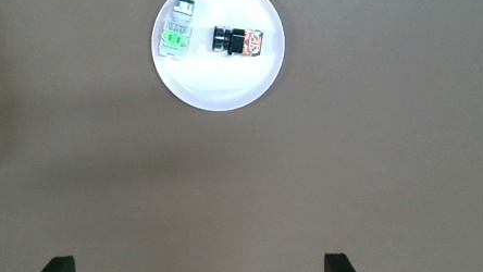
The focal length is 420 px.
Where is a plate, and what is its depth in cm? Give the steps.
Position in the image: (214, 81)
Edges: (151, 44), (284, 44)
Span in the image = 284 - 151 = 133 px
Actual span ≈ 18.4 cm
Distance = focal length * actual span / span in the image = 420 * 18.4 / 133 = 58.1 cm
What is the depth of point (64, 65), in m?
0.603
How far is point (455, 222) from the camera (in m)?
0.648
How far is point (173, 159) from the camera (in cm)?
62.9
